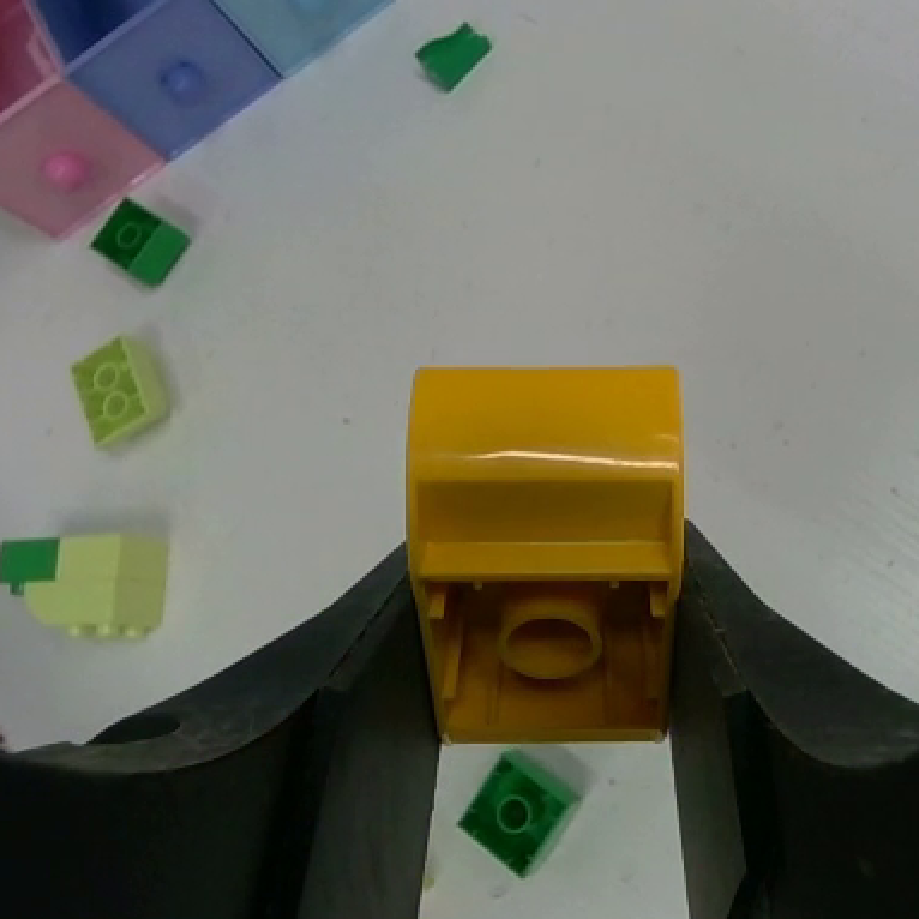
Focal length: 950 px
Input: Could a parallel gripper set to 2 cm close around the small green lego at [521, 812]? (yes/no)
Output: No.
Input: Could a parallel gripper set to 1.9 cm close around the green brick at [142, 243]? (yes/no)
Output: No.
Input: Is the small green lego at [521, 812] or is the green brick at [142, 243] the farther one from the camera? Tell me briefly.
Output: Farther: the green brick
